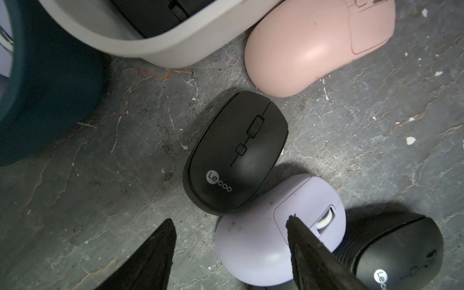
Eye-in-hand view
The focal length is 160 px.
Input: Reading the image from right to left, which do you come to first, the black mouse at pixel x=232, y=159 or the pink mouse at pixel x=311, y=35? Format: JSON
Output: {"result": "the pink mouse"}
Input: Going straight to the black mouse at pixel x=232, y=159 from the pink mouse at pixel x=311, y=35, does the wrist move toward the image's left or right side? Format: JSON
Output: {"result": "left"}
Input: If the photo were a map with north at the top, would the black mouse at pixel x=232, y=159 be north of the pink mouse at pixel x=311, y=35? Format: JSON
Output: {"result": "no"}
